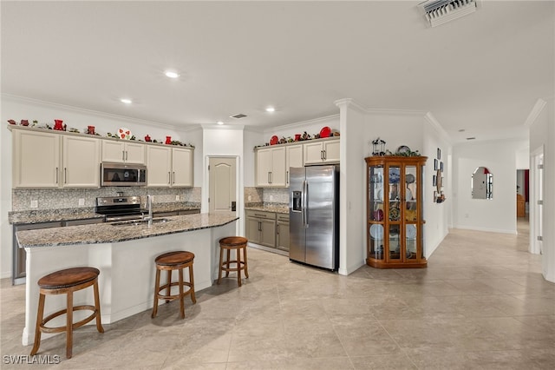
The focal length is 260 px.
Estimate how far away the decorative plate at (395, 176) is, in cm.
466.4
